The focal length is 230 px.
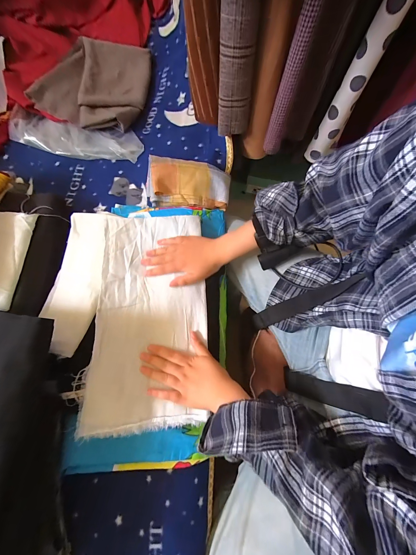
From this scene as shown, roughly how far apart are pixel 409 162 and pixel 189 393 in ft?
1.27

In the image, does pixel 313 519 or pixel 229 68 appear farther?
pixel 229 68

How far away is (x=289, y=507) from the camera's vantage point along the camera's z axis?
0.22 m

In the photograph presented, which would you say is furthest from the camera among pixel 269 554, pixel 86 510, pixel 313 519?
pixel 86 510

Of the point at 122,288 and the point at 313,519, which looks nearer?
the point at 313,519

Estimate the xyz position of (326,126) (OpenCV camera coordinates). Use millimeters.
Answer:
(266, -339, 512)

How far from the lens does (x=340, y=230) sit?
0.31m

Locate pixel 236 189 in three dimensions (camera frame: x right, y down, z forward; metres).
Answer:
(0.132, -0.412, 1.063)

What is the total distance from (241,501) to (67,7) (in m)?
1.31

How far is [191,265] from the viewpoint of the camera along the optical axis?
42.4 cm

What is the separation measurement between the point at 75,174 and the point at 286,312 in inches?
22.78

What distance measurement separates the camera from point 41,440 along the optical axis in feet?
1.08

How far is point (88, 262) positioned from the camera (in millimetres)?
443

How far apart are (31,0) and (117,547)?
124.2 centimetres

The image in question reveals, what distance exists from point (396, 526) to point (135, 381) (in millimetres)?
338

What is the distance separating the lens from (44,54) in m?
0.63

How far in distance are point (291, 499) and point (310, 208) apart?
33.8 cm

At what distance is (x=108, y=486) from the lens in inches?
14.43

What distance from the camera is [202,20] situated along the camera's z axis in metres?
0.35

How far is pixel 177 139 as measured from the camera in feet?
1.88

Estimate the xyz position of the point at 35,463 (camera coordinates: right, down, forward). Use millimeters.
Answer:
(-240, 260, 317)

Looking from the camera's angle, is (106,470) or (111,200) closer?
(106,470)

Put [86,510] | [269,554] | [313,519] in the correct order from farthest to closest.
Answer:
[86,510]
[269,554]
[313,519]
